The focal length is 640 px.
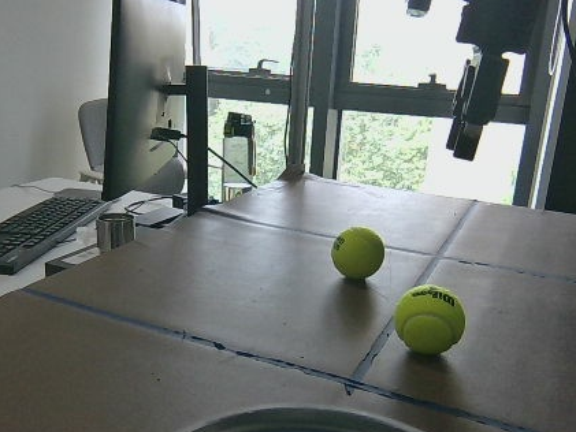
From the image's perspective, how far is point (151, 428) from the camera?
47.9 centimetres

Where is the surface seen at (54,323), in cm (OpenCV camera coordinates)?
(-24.0, 11.0, 64.0)

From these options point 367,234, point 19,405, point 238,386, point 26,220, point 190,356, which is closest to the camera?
point 19,405

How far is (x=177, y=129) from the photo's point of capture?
129.9 centimetres

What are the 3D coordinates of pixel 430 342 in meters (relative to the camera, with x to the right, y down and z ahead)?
(0.135, 0.120, 0.604)

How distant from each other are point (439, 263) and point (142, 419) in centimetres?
53.4

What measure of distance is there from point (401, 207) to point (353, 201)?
0.090 meters

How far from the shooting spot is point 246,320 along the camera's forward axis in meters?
0.677

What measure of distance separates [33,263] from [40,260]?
0.54 inches

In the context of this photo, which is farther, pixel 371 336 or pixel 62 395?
pixel 371 336

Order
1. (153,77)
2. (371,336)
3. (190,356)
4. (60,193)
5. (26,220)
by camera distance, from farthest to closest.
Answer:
(60,193) → (26,220) → (153,77) → (371,336) → (190,356)

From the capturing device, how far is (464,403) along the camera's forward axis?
545 millimetres

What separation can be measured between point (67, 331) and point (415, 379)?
0.341m

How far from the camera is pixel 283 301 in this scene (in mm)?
732

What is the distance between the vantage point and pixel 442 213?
1164 mm

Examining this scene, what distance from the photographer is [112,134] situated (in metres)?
0.963

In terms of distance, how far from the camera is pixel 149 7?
1049 mm

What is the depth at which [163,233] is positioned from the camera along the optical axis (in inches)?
37.73

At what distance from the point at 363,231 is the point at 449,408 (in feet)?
0.985

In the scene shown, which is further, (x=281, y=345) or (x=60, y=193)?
(x=60, y=193)

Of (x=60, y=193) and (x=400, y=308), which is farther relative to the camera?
(x=60, y=193)

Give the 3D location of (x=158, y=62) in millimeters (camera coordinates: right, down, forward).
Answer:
(-230, -272, 1129)

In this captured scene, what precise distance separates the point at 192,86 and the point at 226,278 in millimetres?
515
